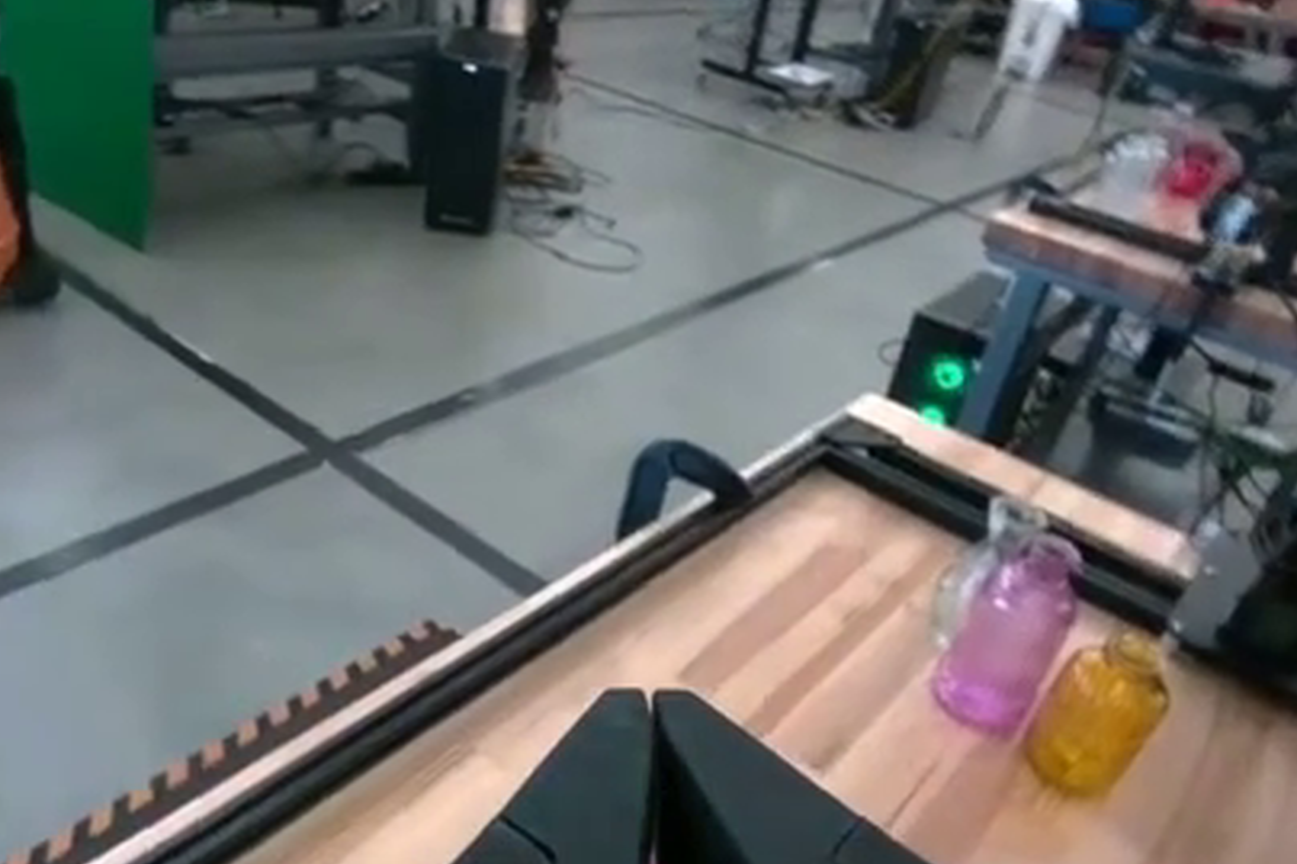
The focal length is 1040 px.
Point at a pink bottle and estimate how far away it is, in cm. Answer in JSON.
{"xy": [996, 663], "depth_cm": 66.1}
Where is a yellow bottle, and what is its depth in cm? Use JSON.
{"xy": [1096, 721], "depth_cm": 61.9}
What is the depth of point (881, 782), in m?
0.629
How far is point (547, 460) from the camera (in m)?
2.566
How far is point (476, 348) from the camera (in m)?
3.027
